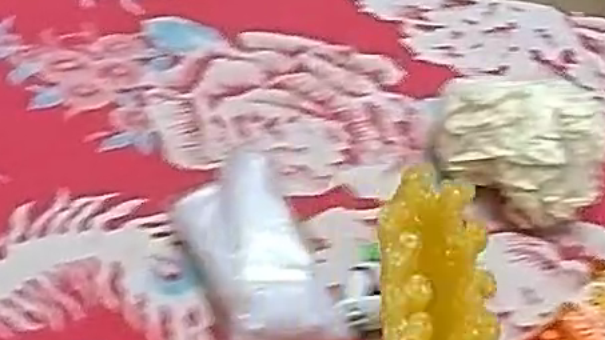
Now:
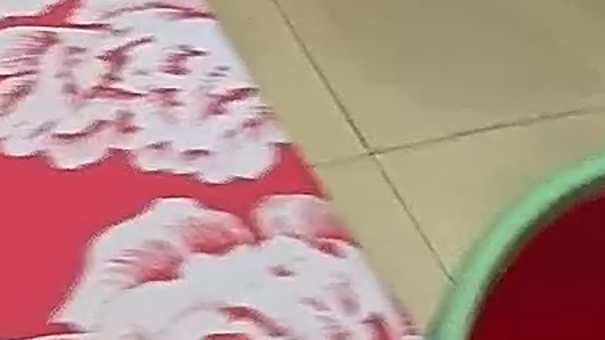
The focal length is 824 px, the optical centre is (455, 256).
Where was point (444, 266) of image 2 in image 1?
out of view
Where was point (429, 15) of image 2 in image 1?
out of view
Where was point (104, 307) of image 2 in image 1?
out of view
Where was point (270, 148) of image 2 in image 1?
out of view
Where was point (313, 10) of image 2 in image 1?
out of view
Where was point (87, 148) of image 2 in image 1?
out of view
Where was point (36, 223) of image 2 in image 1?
out of view
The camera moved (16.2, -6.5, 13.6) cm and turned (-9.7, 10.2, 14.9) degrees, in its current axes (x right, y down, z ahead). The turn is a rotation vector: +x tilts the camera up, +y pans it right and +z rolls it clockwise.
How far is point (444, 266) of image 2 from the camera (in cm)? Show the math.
In image 1: out of view, so can't triangulate
Estimated depth ≈ 97.5 cm
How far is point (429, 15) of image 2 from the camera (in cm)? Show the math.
In image 1: out of view, so can't triangulate
Estimated depth ≈ 130.4 cm
